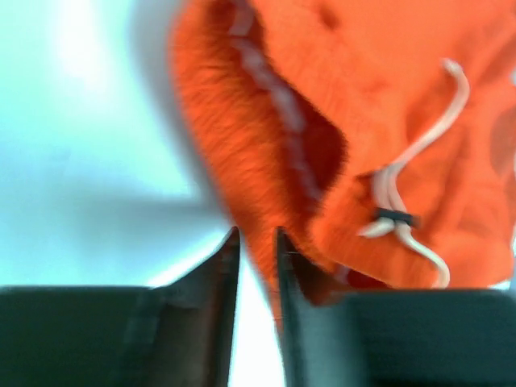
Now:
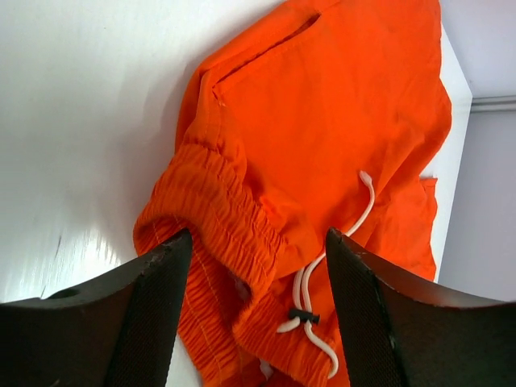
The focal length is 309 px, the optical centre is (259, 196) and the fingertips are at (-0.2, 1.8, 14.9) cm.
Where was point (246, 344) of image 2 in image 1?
[329, 251]
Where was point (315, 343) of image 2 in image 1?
[416, 249]
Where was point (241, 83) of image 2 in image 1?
out of view
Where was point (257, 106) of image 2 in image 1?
out of view
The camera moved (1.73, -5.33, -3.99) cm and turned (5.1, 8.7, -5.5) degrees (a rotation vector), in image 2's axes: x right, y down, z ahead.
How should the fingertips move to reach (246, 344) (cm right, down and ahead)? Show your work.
Same point in image 1: (329, 251)
Lens distortion: small
Corrected for the turn = (329, 251) rotated by (-5.1, -8.7, 5.5) degrees = (275, 283)
Shift in y = 283 - 344 = -61 px
Pixels from centre = 283 - 196 = 87 px
Depth = (focal length * move down - pixels from centre * move ahead) / shift = (309 * (-5.33) - 87 * (-3.99)) / (-61) = (-1646.97 - (-347.13)) / (-61) = -1299.84 / (-61) = 21.3 cm
Right of the camera = (x - centre x) * depth / focal length = (246 - 259) * 21.3 / 309 = -0.9 cm
Down from the camera = (y - centre y) * depth / focal length = (344 - 196) * 21.3 / 309 = 10.2 cm
Offset = (right, down, depth) - fingertips = (-0.9, 10.2, 21.3) - (-0.2, 1.8, 14.9) = (-0.7, 8.4, 6.4) cm
Would the fingertips close on that exact spot? no
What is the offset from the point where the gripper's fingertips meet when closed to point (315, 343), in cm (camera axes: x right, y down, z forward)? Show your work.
Same point in image 1: (416, 249)
Lens distortion: small
Corrected for the turn = (416, 249) rotated by (-5.1, -8.7, 5.5) degrees = (357, 286)
Shift in y = 286 - 343 = -57 px
Pixels from centre = 286 - 196 = 90 px
Depth = (focal length * move down - pixels from centre * move ahead) / shift = (309 * (-5.33) - 90 * (-3.99)) / (-57) = (-1646.97 - (-359.1)) / (-57) = -1287.87 / (-57) = 22.6 cm
Right of the camera = (x - centre x) * depth / focal length = (315 - 259) * 22.6 / 309 = 4.1 cm
Down from the camera = (y - centre y) * depth / focal length = (343 - 196) * 22.6 / 309 = 10.8 cm
Offset = (right, down, depth) - fingertips = (4.1, 10.8, 22.6) - (-0.2, 1.8, 14.9) = (4.3, 9.0, 7.7) cm
Would the fingertips close on that exact spot? no
